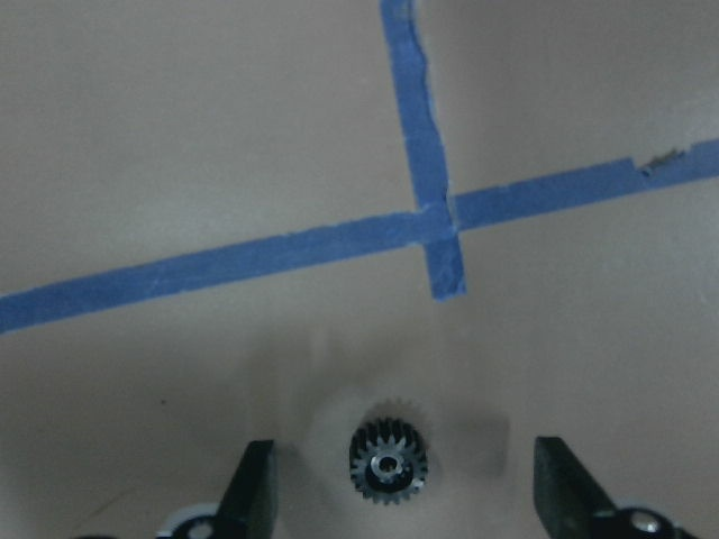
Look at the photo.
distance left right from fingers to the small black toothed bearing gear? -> Left 0.2 inches.
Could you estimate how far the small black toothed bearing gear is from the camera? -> 5.9 inches.
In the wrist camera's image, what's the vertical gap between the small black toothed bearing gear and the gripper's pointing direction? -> Up 0.2 inches.
